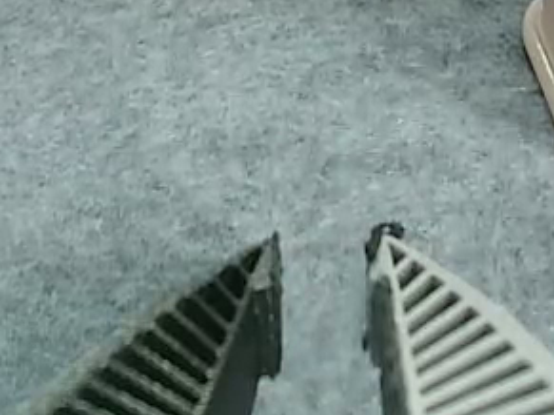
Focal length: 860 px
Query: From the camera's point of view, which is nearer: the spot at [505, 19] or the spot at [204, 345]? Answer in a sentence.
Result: The spot at [204, 345] is closer to the camera.
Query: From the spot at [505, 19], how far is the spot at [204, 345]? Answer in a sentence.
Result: I'd say 15.8 centimeters.
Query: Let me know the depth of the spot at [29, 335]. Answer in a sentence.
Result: It's roughly 19.6 centimeters from the lens.
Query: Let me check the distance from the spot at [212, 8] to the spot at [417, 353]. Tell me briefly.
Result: Approximately 16.5 centimeters.
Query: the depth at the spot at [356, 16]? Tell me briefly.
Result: Approximately 24.0 centimeters.
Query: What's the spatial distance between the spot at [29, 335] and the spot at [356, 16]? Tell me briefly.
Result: Roughly 12.1 centimeters.
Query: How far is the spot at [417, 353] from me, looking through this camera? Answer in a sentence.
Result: The spot at [417, 353] sits about 10.5 centimeters away.
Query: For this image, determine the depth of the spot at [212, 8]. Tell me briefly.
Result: About 24.7 centimeters.
